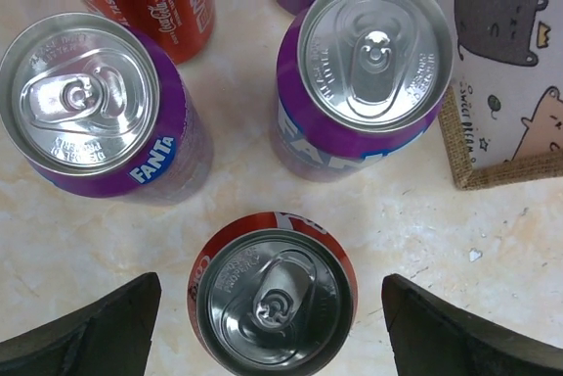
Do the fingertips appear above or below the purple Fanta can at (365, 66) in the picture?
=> below
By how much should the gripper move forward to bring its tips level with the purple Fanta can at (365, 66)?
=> 4.6 cm
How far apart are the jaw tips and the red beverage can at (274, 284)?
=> 2.1 cm
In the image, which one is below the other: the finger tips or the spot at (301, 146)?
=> the finger tips
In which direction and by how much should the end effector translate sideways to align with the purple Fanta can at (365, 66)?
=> right 3.1 cm
